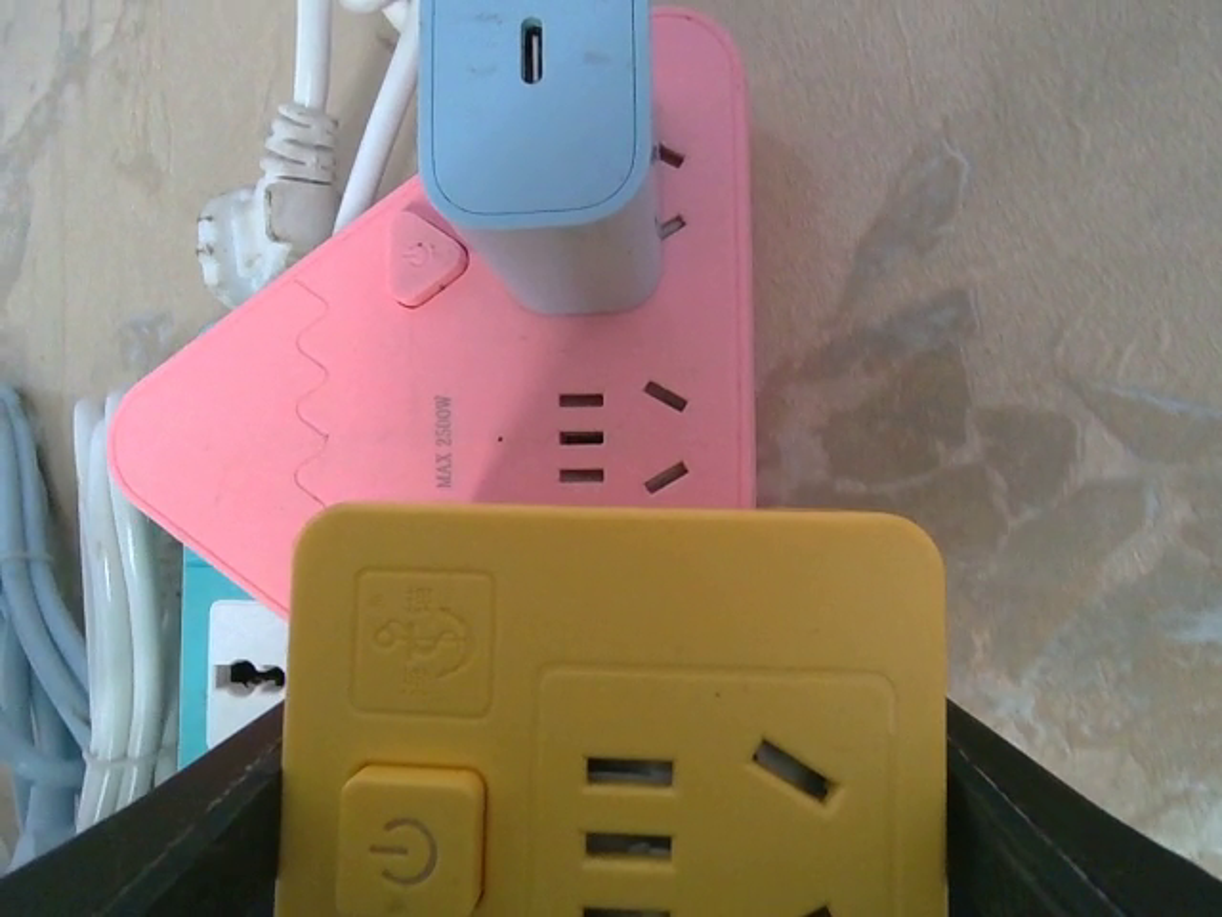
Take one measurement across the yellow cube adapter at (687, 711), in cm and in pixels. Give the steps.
Actual size ≈ 6.0 cm
Opposite edges: (287, 711), (944, 711)
Apparent size = 944 − 287 = 657 px
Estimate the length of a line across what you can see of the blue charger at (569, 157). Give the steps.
Actual size ≈ 2.9 cm
Opposite edges: (421, 157), (652, 157)
Apparent size = 652 − 421 = 231 px
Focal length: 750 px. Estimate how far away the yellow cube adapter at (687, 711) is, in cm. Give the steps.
Depth = focal length × actual size / apparent size = 750 × 6.0 / 657 = 6.8 cm
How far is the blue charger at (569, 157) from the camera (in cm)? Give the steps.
Depth = focal length × actual size / apparent size = 750 × 2.9 / 231 = 9.4 cm
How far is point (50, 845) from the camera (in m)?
0.21
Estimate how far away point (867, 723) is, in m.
0.07
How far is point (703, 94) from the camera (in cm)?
13.0
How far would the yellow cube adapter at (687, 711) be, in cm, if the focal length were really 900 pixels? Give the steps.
Depth = focal length × actual size / apparent size = 900 × 6.0 / 657 = 8.2 cm
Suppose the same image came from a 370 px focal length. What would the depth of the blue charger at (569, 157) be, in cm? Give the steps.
Depth = focal length × actual size / apparent size = 370 × 2.9 / 231 = 4.6 cm
